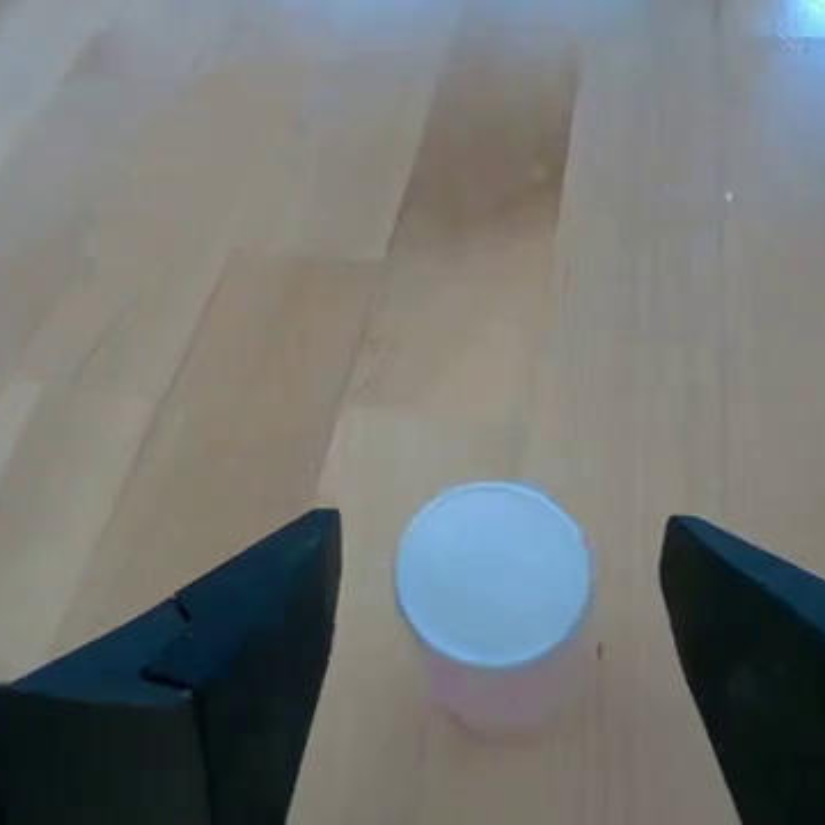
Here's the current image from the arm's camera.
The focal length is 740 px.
Before I do anything, I need to know how wide the white cap at pixel [493, 574] is.
2.7 cm
